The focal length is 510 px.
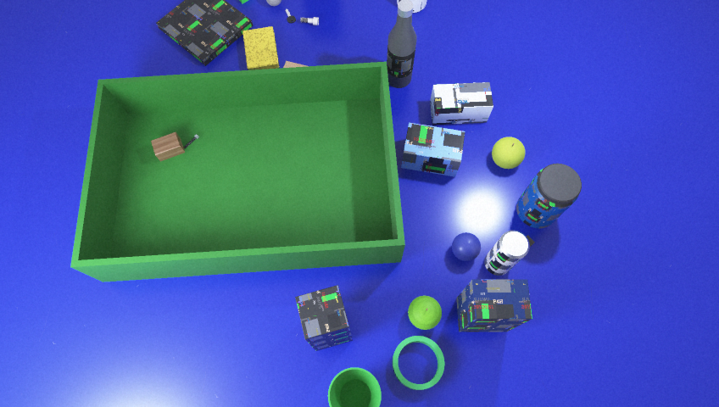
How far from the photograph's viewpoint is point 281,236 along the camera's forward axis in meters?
1.046

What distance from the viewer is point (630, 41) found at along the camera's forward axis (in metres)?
1.217

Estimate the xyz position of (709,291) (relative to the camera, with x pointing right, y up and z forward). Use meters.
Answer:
(0.686, -0.172, 0.996)

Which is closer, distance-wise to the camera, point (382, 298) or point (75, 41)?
point (382, 298)

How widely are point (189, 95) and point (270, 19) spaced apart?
304 mm

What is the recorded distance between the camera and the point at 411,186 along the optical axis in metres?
1.086

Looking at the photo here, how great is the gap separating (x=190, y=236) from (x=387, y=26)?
2.229 feet

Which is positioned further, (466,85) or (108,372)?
(466,85)

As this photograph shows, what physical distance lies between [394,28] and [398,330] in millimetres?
601

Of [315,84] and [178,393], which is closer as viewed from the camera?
[178,393]

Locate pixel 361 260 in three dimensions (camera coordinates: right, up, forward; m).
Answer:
(0.004, -0.112, 0.995)

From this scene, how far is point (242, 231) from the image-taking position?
41.40 inches

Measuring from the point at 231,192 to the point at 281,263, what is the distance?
214 millimetres

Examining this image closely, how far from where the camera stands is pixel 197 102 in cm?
113.3

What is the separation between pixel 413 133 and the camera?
3.448 ft

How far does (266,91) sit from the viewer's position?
43.85 inches

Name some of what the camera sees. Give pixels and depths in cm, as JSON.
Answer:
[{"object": "box", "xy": [432, 149], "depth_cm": 103.7}, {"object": "sponge", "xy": [260, 48], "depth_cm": 119.5}, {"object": "bottle", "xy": [401, 47], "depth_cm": 104.5}, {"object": "can", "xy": [506, 253], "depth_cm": 89.3}]

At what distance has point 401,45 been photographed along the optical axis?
1.042 meters
